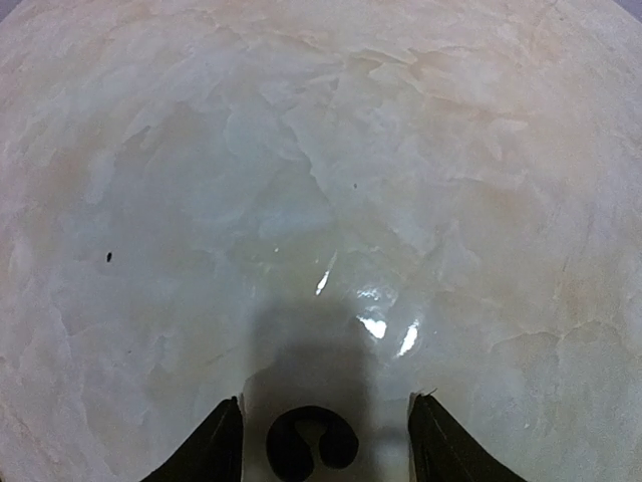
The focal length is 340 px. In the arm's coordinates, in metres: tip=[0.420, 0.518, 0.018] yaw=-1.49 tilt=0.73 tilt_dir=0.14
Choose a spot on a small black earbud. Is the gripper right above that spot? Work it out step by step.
Small black earbud: pixel (285, 449)
Where the gripper would land: (327, 413)
Error right in the image ≈ -0.013 m
Error up in the image ≈ -0.012 m
Image right, in the arm's axes = (cos(yaw), sin(yaw)) = (cos(-1.49), sin(-1.49)) = (0.081, -0.997)
Image up, in the arm's axes = (-sin(yaw), cos(yaw)) = (0.997, 0.081)
Move = error right × image right + error up × image up = -0.013 × (0.081, -0.997) + (-0.012) × (0.997, 0.081) = (-0.013, 0.012) m
New position = tip + move = (0.420, 0.518) + (-0.013, 0.012) = (0.407, 0.530) m
Length of the move = √((-0.013)² + 0.012²) = 0.018 m
Lined up (within 0.02 m)? 0.018 < 0.02, so yes
